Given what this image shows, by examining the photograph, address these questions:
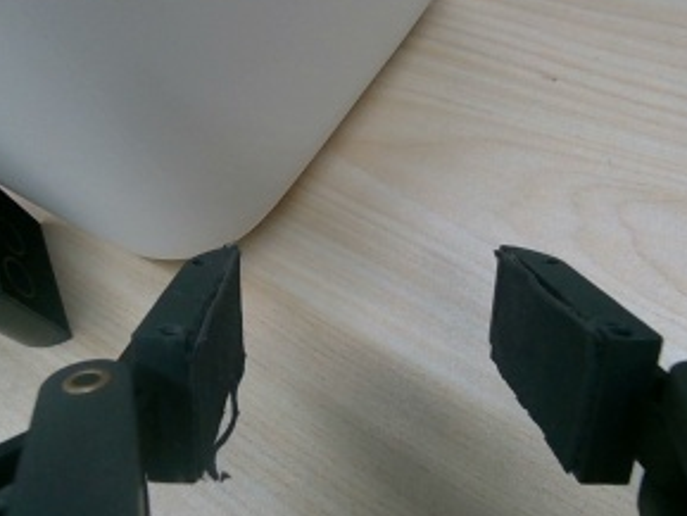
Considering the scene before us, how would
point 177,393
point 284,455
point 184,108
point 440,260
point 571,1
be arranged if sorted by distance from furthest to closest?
point 571,1 → point 440,260 → point 284,455 → point 184,108 → point 177,393

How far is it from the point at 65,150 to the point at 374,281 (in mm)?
84

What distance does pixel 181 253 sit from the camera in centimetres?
13.4

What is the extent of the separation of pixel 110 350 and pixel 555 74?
16.6 centimetres

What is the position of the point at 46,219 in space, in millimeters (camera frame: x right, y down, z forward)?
(-99, -13, 168)

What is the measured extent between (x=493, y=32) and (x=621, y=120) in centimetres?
5.6

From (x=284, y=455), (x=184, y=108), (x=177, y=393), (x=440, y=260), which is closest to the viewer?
(x=177, y=393)

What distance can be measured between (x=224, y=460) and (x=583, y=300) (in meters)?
0.09

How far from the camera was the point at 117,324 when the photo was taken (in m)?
0.15

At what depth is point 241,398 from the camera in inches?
5.29

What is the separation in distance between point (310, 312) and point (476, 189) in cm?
6.3

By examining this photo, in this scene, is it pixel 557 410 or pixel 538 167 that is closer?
pixel 557 410

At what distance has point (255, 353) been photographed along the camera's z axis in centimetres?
14.0

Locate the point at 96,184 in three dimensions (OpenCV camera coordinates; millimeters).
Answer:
(-56, -17, 114)

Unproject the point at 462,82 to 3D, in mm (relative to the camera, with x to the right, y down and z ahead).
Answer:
(41, -61, 178)

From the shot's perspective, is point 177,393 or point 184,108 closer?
point 177,393

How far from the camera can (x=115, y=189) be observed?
0.378 ft

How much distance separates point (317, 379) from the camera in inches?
5.32

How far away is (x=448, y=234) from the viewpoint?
0.15 metres

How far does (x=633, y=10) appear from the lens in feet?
0.61

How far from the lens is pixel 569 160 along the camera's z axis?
6.27 inches

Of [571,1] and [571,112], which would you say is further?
[571,1]

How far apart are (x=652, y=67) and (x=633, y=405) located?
14.6cm
